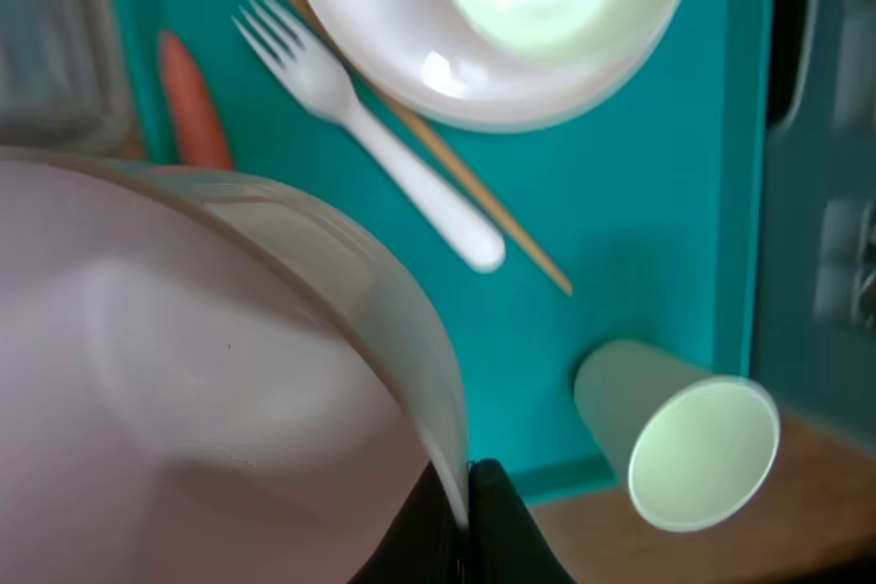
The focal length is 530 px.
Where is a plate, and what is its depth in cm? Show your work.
Position in the image: (407, 41)
Opposite edges: (342, 51), (622, 84)
Size in the image = sqrt((622 - 342)**2 + (84 - 51)**2) = 282 px
Actual size ~ 13.2 cm
Depth = focal length * actual size / size in the image = 530 * 13.2 / 282 = 24.8 cm
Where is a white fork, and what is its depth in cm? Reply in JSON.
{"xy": [304, 65], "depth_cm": 23.1}
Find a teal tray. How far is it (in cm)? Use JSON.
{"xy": [628, 185], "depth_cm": 28.6}
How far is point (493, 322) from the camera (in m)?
0.288
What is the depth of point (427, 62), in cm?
24.5
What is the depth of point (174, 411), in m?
0.136
